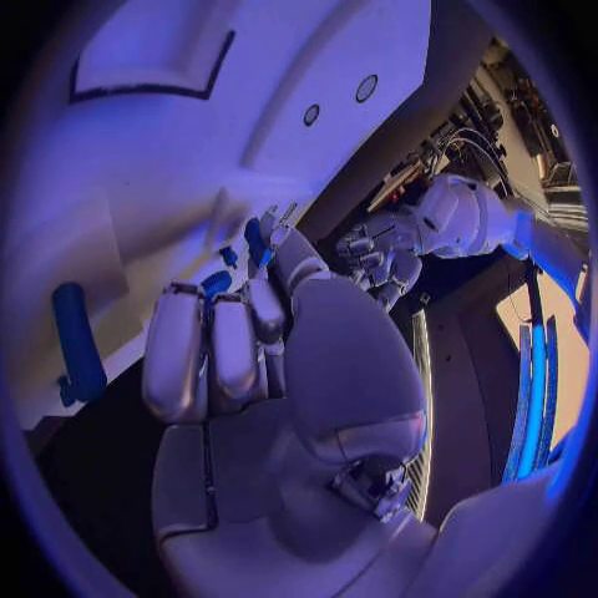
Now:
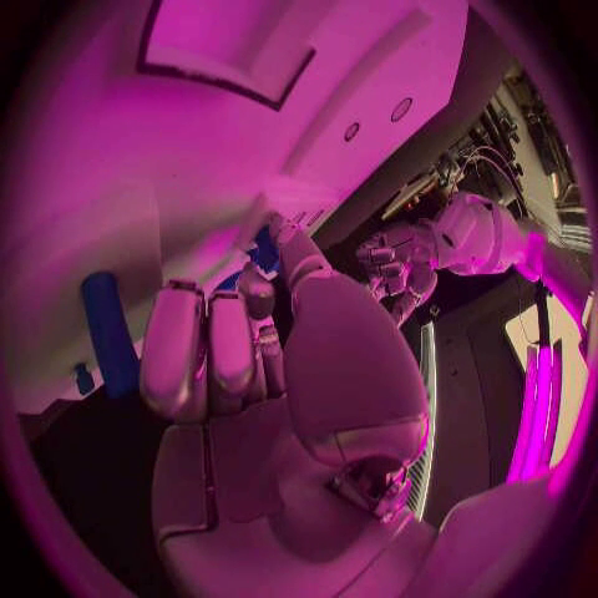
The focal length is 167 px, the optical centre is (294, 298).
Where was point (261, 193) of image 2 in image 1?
[221, 190]
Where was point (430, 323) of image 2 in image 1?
[421, 311]
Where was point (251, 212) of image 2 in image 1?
[215, 210]
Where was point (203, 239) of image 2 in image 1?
[169, 242]
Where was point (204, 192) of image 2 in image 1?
[162, 195]
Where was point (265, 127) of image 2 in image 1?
[214, 123]
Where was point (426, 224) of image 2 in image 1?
[407, 210]
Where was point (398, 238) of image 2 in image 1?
[378, 227]
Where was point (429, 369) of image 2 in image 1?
[422, 356]
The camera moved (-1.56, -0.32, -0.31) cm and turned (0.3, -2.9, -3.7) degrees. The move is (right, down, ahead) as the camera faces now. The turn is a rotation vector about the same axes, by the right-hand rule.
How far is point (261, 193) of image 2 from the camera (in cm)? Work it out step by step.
Same point in image 1: (221, 190)
Lens distortion: too large to triangulate
Depth by eye: about 9.6 cm
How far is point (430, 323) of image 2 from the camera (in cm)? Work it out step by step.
Same point in image 1: (421, 311)
Lens distortion: too large to triangulate
Depth by eye: about 233.3 cm
